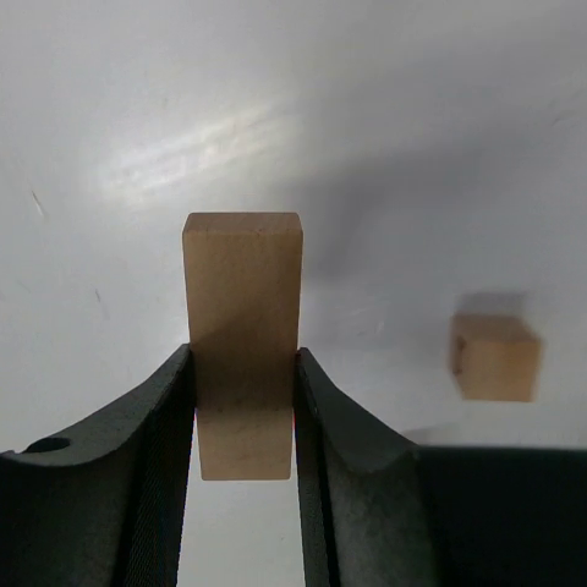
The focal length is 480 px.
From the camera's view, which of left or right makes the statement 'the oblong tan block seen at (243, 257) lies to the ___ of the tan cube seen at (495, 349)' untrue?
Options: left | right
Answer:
right
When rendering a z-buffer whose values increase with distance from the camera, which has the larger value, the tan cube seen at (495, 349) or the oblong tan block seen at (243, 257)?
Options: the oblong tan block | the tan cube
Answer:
the tan cube
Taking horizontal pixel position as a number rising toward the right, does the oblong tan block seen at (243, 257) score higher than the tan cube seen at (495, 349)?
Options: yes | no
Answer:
no
